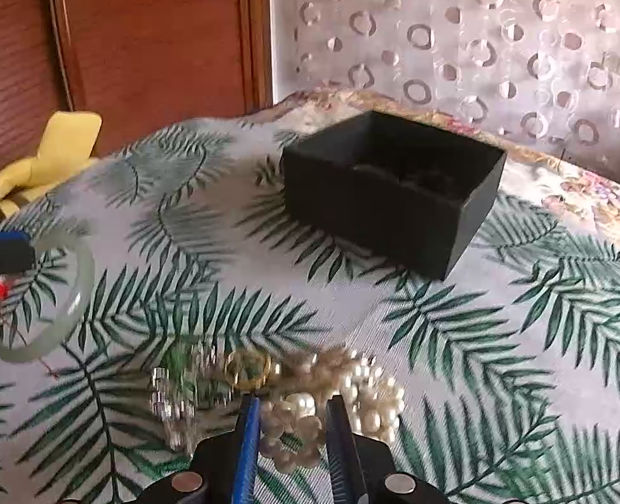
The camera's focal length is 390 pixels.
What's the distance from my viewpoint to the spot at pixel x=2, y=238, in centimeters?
15.4 centimeters.
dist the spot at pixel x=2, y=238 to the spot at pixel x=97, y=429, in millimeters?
Just about 109 millimeters.
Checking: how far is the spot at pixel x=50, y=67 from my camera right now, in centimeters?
Roughly 71.0 centimeters from the viewpoint.
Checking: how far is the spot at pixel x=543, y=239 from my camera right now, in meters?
I'd estimate 0.283 meters.
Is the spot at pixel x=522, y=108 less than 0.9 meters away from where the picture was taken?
No.
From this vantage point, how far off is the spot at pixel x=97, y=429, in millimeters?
Roughly 154 millimeters.
